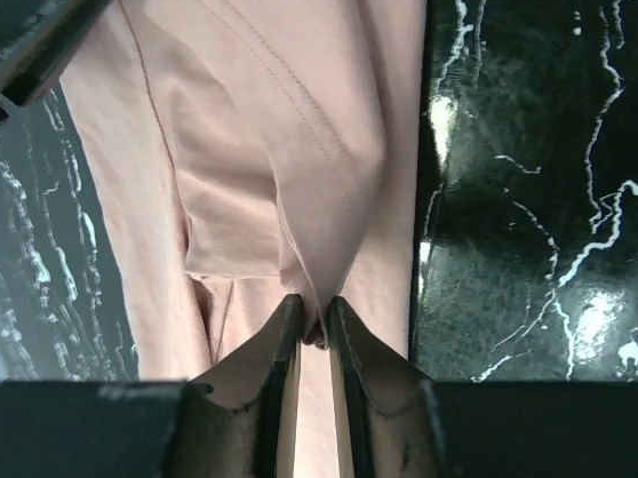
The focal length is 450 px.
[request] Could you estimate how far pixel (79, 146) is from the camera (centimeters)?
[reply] Around 28 centimeters.
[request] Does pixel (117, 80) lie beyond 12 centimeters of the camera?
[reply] yes
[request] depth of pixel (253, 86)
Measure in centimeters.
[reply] About 16 centimeters from the camera.
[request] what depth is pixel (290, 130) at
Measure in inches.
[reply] Roughly 6 inches from the viewpoint.
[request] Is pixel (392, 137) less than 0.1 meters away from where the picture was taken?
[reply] no
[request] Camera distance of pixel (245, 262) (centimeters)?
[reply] I'd say 19 centimeters.
